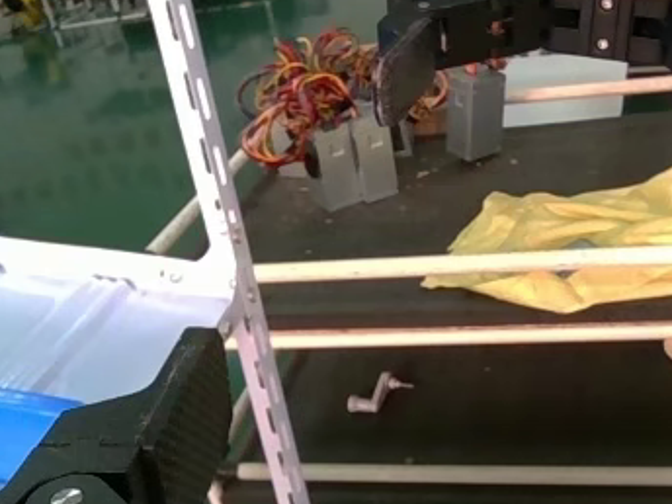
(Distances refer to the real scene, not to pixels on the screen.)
Please give distance of pixel (532, 258) from pixel (405, 258). Answer: 0.22 metres
How far apart, point to point, are pixel (155, 463) and pixel (424, 307)? Answer: 1.31 metres
I want to know how far pixel (567, 366) is from the camera. Answer: 1.63 metres
Report the depth value at pixel (532, 258). Answer: 1.30 metres
How far off is pixel (422, 366) from whoever took this picture? Answer: 1.65 metres
Guess how far pixel (405, 258) is from the lens. Answer: 1.41 metres
Answer this for the image: pixel (155, 463) closer to the camera than pixel (424, 307)? Reply YES or NO. Answer: YES
How far is pixel (518, 465) from me, looking through this camera? Answer: 1.40 metres
